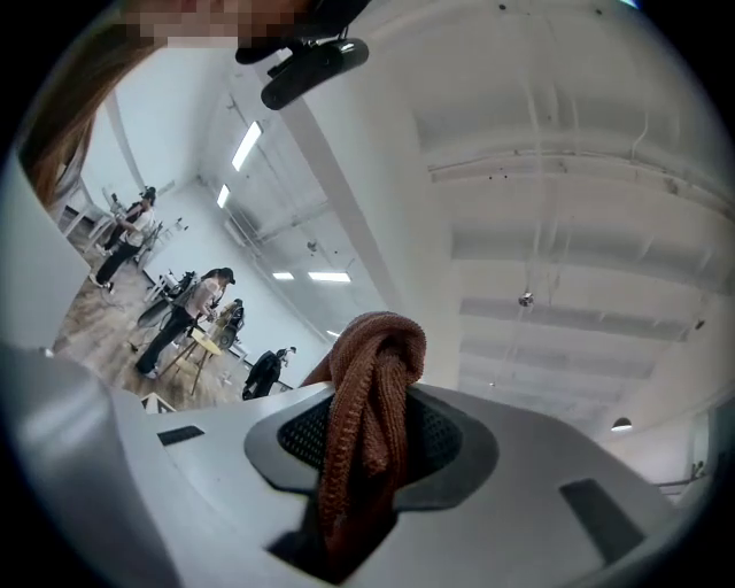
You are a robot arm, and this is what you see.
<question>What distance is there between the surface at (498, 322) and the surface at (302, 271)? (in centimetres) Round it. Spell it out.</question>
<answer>six hundred forty centimetres</answer>
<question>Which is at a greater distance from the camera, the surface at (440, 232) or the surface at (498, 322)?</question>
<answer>the surface at (498, 322)</answer>
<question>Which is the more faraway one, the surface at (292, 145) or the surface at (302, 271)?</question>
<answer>the surface at (302, 271)</answer>
